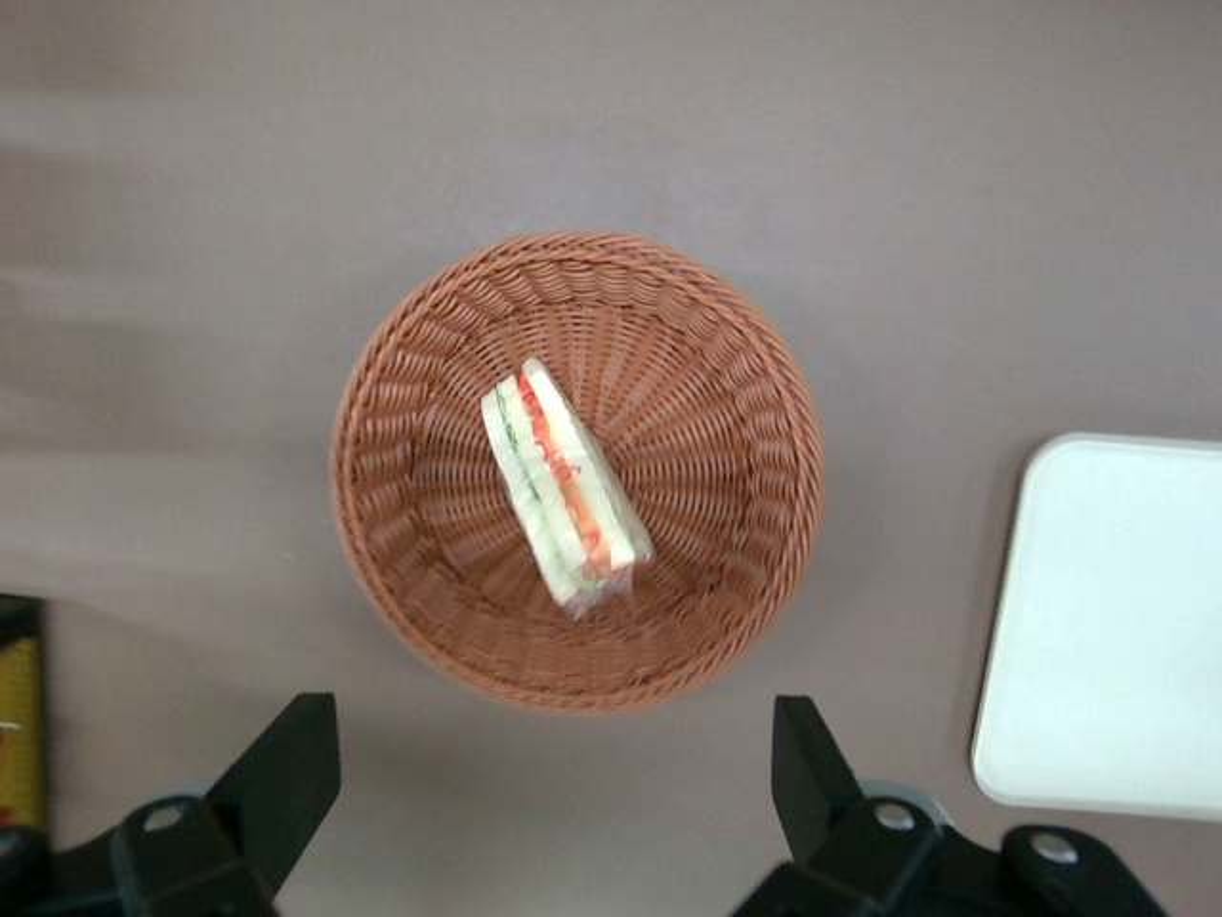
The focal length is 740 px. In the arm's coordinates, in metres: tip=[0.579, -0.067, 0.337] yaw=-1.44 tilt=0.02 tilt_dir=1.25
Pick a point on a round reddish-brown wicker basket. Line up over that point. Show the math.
Round reddish-brown wicker basket: at (673, 367)
Going straight down, the gripper lands at: (597, 498)
Offset right in the picture ≈ 0.046 m
Offset up in the picture ≈ 0.067 m
Picture right, in the arm's axes = (cos(yaw), sin(yaw)) = (cos(-1.44), sin(-1.44)) = (0.130, -0.991)
Picture up, in the arm's axes = (-sin(yaw), cos(yaw)) = (0.991, 0.130)
Move = offset right * picture right + offset up * picture up = 0.046 * (0.130, -0.991) + 0.067 * (0.991, 0.130) = (0.072, -0.037) m
Goal = tip + move = (0.579, -0.067) + (0.072, -0.037) = (0.651, -0.104) m
Distance to move = sqrt(0.072^2 + (-0.037)^2) = 0.081 m
Lined up before the move (within 0.02 m)? 0.081 >= 0.02, so no
